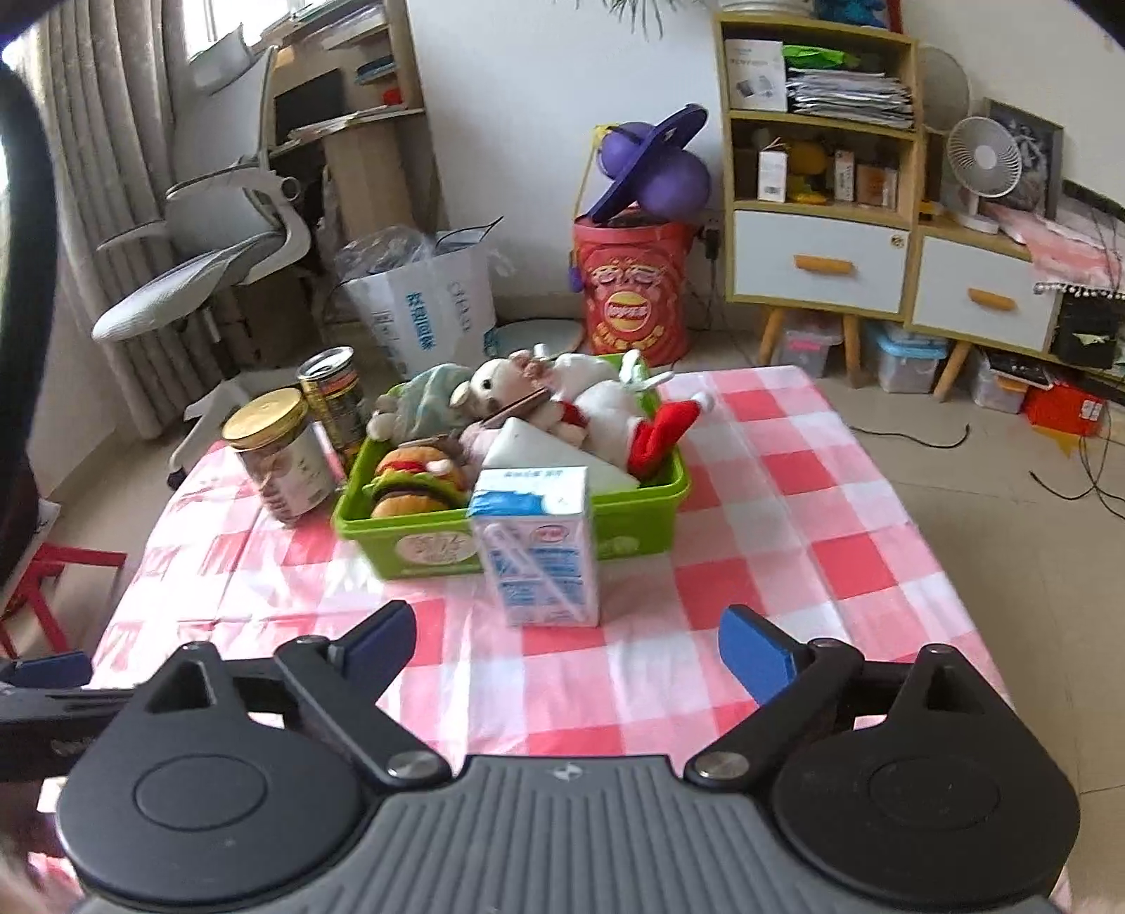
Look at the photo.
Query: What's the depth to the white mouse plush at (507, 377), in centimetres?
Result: The white mouse plush at (507, 377) sits about 42.3 cm away.
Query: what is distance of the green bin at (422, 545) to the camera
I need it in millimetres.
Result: About 363 mm from the camera.
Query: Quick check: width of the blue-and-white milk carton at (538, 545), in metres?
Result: I'd put it at 0.065 m.
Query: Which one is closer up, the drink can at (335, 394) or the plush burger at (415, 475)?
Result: I'd say the plush burger.
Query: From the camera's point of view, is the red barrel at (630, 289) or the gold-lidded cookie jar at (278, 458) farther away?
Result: I'd go with the red barrel.
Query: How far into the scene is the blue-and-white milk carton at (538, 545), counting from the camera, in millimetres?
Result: Its depth is about 291 mm.
